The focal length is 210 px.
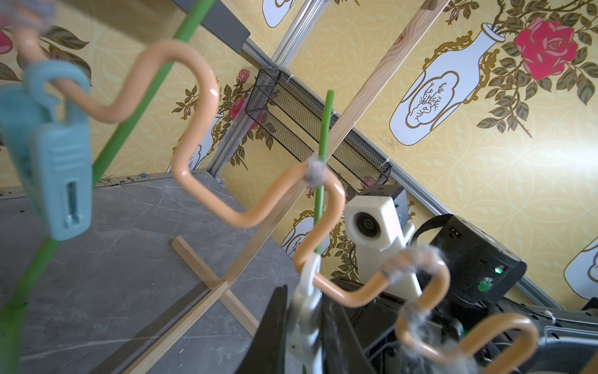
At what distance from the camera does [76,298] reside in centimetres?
28.6

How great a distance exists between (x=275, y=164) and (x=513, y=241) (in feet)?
2.308

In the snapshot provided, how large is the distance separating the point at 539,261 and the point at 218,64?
942 mm

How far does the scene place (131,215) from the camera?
425 millimetres

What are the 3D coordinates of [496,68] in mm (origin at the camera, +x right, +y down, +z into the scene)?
(496, -266, 525)

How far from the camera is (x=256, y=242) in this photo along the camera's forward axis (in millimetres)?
370

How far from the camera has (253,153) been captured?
747mm

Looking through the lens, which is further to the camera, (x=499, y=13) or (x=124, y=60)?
(x=499, y=13)

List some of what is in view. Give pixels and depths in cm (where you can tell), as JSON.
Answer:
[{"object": "clothes hanger", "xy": [207, 97]}, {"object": "white peg", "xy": [305, 327], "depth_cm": 7.8}]

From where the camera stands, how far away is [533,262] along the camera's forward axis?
0.542 m

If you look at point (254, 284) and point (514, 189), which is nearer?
point (254, 284)

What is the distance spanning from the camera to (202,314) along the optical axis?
351mm

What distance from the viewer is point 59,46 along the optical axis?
0.943 feet

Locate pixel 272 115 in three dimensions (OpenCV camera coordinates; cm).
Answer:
(-9.2, -20.7, 70.1)

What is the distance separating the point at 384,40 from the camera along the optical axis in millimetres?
590

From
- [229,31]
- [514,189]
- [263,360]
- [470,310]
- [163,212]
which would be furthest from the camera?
[514,189]

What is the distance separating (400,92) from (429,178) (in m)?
0.244

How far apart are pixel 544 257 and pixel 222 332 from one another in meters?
0.787
